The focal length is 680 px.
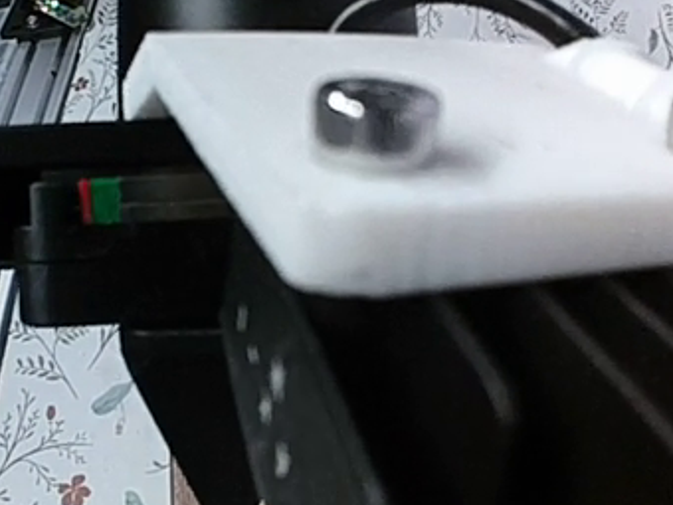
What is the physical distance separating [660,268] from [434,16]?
51.8 cm

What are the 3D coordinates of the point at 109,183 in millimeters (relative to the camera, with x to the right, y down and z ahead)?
(-30, -9, 84)

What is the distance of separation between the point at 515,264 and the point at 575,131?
15 mm

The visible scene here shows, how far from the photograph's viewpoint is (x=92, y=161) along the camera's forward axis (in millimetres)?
84

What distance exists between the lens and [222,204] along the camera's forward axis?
0.089 meters

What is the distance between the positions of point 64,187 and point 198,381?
3.3cm

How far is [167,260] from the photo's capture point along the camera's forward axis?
3.46 inches

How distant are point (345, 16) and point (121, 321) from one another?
0.175 ft

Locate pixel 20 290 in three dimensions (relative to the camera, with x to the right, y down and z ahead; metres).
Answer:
(-0.043, 0.006, 0.085)

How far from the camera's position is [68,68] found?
0.500 m

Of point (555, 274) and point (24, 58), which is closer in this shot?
point (555, 274)

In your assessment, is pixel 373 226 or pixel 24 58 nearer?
pixel 373 226

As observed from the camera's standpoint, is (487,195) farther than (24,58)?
No

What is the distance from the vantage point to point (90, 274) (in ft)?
0.279

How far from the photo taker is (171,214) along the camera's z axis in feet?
0.286

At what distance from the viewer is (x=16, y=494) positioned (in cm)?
32.0

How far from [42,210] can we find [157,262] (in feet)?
0.055

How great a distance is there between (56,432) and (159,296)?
0.298 metres

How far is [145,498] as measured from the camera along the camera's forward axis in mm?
321

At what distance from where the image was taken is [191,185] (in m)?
0.088

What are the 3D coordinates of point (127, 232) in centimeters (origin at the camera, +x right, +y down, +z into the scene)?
(-2.7, -0.2, 8.6)
